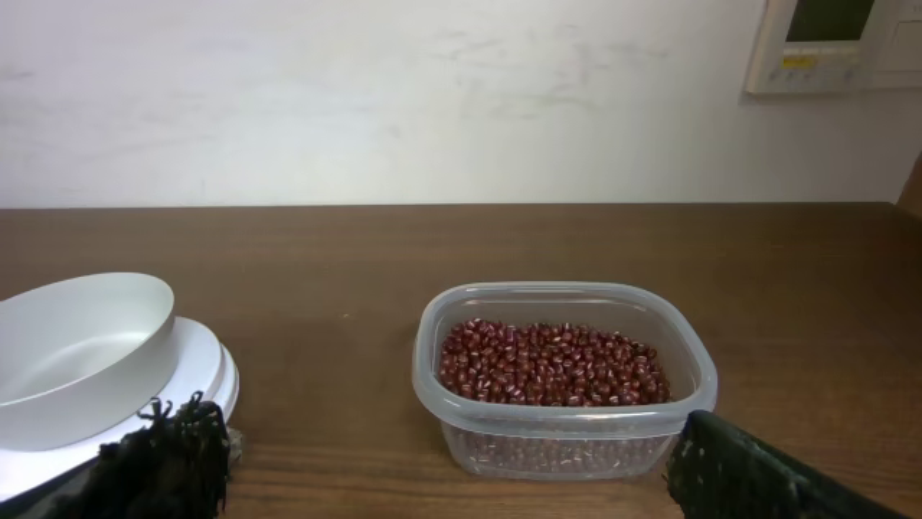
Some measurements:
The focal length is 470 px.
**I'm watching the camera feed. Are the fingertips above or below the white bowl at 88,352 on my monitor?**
In the image, the fingertips are below the white bowl at 88,352.

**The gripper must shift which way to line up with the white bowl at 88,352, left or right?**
Measured against the claw, the white bowl at 88,352 lies left.

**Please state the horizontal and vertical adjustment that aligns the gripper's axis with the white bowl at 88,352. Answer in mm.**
The alignment correction needed for the white bowl at 88,352 in the gripper frame is 251 mm to the left and 117 mm down.

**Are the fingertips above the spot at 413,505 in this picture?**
Yes.

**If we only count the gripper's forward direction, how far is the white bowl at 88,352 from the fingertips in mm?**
The fingertips would draw even with the white bowl at 88,352 after a forward move of 186 mm.

